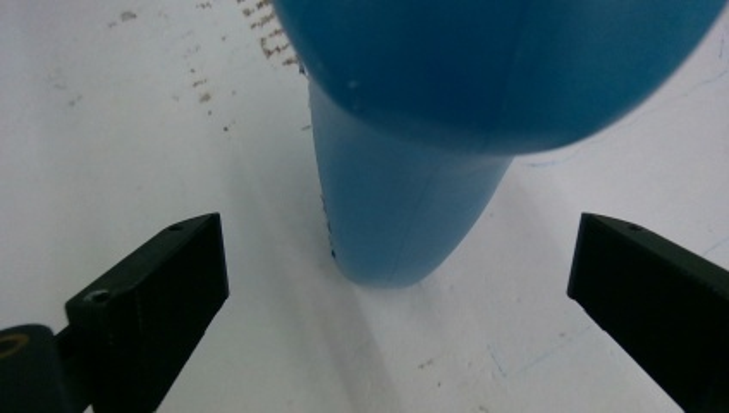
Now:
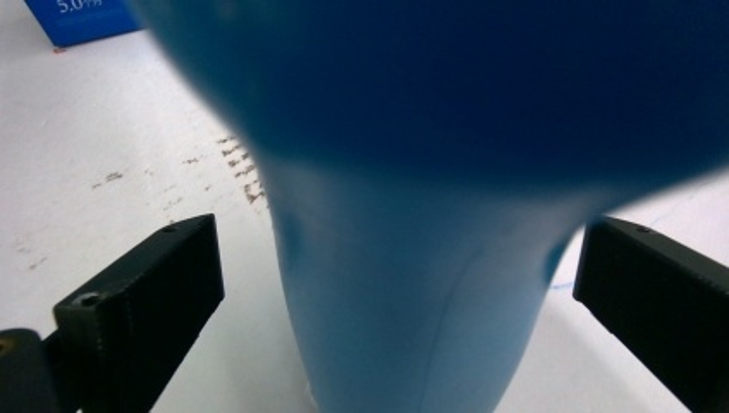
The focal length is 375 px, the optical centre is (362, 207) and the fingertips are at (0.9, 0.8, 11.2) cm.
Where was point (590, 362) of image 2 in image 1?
[539, 227]
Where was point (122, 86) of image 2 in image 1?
out of view
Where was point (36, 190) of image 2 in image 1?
[53, 24]
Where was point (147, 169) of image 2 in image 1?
[160, 10]
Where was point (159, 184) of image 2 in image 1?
[175, 30]
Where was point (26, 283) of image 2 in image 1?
[69, 116]
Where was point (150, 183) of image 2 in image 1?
[166, 27]
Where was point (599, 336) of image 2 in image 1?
[553, 209]
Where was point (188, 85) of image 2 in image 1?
out of view
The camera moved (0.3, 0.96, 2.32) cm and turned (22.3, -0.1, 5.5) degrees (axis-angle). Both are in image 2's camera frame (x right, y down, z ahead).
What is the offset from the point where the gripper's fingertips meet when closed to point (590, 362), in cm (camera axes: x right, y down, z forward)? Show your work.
In image 1: (539, 227)
Lens distortion: small
Corrected for the turn = (539, 227) rotated by (-22.3, 0.1, -5.5) degrees = (565, 365)
Shift in x = 565 - 590 = -25 px
Pixels from centre = 565 - 362 = 203 px
Depth = (focal length * move right - pixels from centre * move ahead) / shift = (375 * 0.3 - 203 * 2.32) / (-25) = (112.5 - 470.96) / (-25) = -358.46 / (-25) = 14.3 cm
Right of the camera: about 8.8 cm
Down from the camera: about 6.0 cm
Offset = (right, down, depth) - fingertips = (8.8, 6.0, 14.3) - (0.9, 0.8, 11.2) = (7.9, 5.2, 3.1) cm
Between the fingers? no
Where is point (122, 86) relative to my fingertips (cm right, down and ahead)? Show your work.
In image 1: out of view, so can't triangulate
Depth by eye: about 27.4 cm
Right of the camera: about -17.8 cm
Down from the camera: about -8.9 cm
Offset = (right, down, depth) - fingertips = (-17.8, -8.9, 27.4) - (0.9, 0.8, 11.2) = (-18.7, -9.7, 16.2) cm
Between the fingers? no
